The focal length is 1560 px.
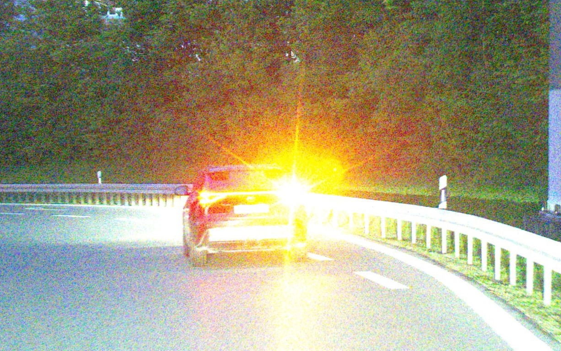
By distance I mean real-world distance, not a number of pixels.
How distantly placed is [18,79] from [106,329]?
55293 millimetres

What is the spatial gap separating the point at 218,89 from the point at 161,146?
5.66 meters

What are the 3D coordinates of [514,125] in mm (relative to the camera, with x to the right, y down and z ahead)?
(5259, -1118, 35009)

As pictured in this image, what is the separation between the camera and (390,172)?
4392cm

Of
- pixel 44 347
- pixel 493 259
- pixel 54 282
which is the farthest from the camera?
pixel 493 259

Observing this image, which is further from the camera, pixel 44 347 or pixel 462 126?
pixel 462 126

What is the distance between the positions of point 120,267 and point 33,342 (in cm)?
1083

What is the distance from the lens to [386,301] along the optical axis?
17730mm

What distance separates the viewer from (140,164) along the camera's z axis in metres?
61.0

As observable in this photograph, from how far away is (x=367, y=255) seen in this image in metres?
25.9

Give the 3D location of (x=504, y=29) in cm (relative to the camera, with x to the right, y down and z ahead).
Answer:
(521, -339, 3637)

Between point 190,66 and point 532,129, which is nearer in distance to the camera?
point 532,129

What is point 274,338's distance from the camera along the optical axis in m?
14.1

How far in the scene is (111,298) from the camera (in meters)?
19.1

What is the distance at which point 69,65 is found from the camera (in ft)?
220

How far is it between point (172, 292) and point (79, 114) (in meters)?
47.3

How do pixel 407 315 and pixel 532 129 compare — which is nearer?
pixel 407 315

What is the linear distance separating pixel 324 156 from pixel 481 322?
3337 centimetres

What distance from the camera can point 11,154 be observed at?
7065 centimetres

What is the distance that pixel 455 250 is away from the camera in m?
27.1

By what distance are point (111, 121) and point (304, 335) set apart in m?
49.8

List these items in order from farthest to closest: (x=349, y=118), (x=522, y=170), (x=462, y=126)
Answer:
(x=349, y=118), (x=462, y=126), (x=522, y=170)

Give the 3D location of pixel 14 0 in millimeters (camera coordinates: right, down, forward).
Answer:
(-13126, -8592, 77647)
